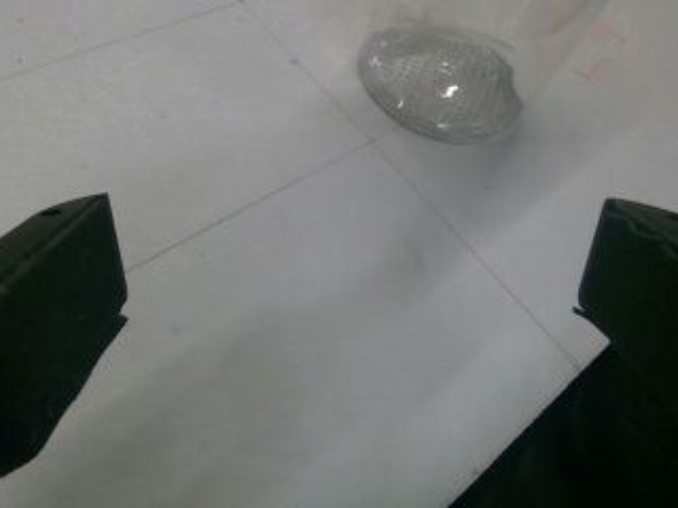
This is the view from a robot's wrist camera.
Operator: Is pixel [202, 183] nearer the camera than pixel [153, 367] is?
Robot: no
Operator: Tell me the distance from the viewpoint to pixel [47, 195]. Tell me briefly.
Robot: 5.5 inches from the camera.
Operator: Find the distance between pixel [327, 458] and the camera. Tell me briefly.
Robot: Estimated at 4.7 inches.
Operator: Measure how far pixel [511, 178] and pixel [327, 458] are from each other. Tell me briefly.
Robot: About 4.8 inches.
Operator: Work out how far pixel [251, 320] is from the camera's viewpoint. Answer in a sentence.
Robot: I'd estimate 5.2 inches.
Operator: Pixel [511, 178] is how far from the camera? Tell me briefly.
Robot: About 7.0 inches.
